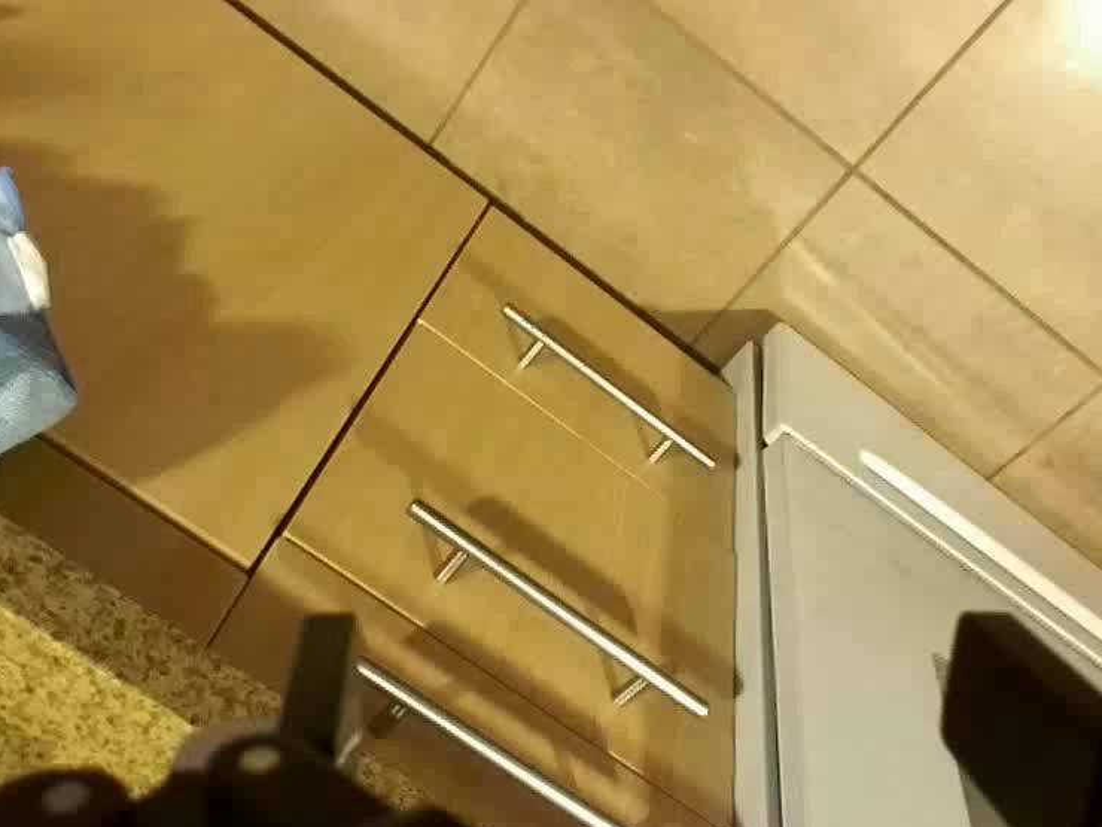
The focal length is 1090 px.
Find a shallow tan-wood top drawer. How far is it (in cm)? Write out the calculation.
Position in the image: (502, 318)
Edge pixels: (456, 262), (733, 469)
Span in pixels = sqrt((733 - 456)**2 + (469 - 262)**2) = 346 px
True span ~ 30.4 cm
Distance = focal length * true span / span in pixels = 1090 * 30.4 / 346 = 95.8 cm
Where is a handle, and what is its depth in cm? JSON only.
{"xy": [469, 549], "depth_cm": 59.3}
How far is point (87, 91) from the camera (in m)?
0.742
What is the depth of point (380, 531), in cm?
61.2
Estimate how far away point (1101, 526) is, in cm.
120.3
